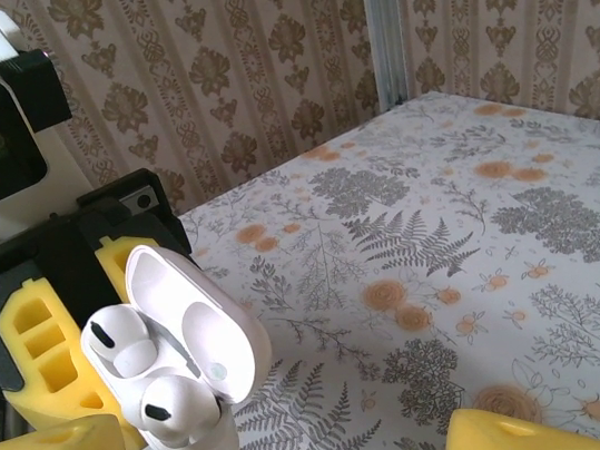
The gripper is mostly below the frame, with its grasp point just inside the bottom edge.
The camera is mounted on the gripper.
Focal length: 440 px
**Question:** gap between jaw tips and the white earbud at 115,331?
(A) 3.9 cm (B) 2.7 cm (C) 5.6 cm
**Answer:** (C) 5.6 cm

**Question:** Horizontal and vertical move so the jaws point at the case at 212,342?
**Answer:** Left by 1.8 cm, then up by 0.7 cm.

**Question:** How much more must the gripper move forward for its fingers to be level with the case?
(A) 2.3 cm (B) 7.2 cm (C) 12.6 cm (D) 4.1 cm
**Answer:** (A) 2.3 cm

